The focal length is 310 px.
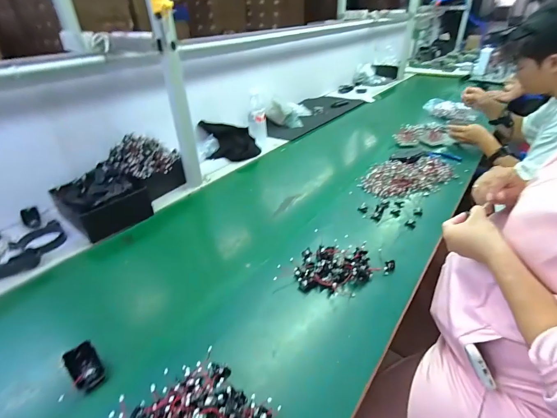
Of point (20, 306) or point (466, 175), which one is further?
point (466, 175)

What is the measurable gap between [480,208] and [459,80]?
87.93 inches

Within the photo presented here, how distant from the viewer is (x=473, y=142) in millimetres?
1159

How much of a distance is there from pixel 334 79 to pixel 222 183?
140.2 centimetres

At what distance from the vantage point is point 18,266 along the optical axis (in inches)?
27.58

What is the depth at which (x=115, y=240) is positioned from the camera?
2.564 feet

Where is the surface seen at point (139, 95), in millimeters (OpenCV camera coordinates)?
(-510, -416, 1123)

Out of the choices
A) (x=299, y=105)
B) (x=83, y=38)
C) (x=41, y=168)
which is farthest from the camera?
(x=299, y=105)

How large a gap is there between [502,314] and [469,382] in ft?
0.47

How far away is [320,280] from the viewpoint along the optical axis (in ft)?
2.05

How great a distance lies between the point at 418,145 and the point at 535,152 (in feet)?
1.18

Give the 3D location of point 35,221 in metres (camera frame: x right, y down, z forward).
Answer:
(-0.668, 0.036, 0.839)

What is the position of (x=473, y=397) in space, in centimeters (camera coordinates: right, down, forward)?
(33.7, 32.5, 52.6)

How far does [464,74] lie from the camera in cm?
223.1

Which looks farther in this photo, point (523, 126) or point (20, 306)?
point (523, 126)

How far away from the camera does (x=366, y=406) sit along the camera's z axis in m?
0.68

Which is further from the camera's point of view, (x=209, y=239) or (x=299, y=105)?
(x=299, y=105)

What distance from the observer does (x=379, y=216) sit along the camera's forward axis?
0.83 metres

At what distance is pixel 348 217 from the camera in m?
0.83

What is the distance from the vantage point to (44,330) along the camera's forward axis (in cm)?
70.0

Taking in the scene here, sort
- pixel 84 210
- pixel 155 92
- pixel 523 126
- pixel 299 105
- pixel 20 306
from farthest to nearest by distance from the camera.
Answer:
1. pixel 299 105
2. pixel 523 126
3. pixel 155 92
4. pixel 84 210
5. pixel 20 306

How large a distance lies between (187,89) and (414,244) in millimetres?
1189

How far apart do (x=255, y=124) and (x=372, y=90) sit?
130.8 centimetres
